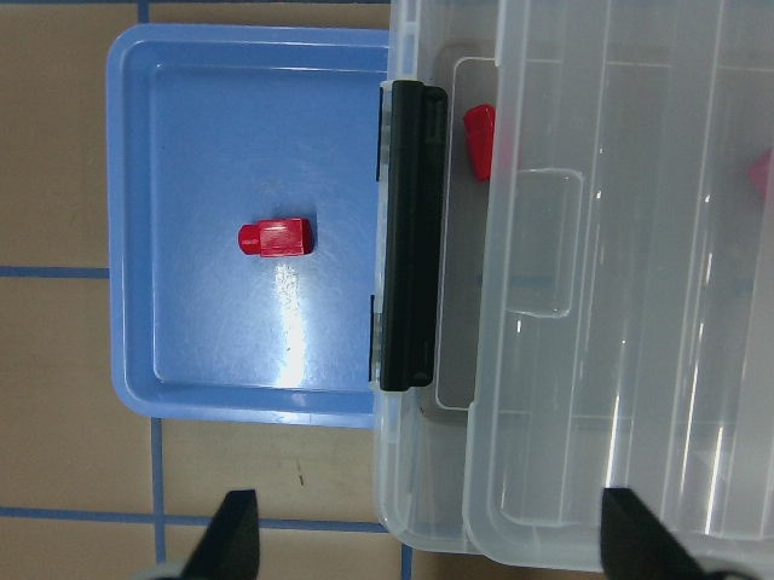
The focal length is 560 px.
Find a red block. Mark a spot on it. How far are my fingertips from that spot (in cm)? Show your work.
Where the fingertips would meet: at (433, 492), depth ≈ 16.0 cm
Red block: at (276, 237), depth ≈ 47.0 cm
Forward = object depth - fingertip depth = 47.0 - 16.0 = 31.0 cm
Right of the fingertips ≈ -10.9 cm
Down from the fingertips ≈ -10.2 cm
Distance = sqrt(forward^2 + right^2 + down^2) = sqrt(31.0^2 + (-10.9)^2 + (-10.2)^2) = 34.4 cm
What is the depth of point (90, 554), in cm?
54.3
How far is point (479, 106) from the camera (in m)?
0.448
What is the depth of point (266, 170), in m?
0.490
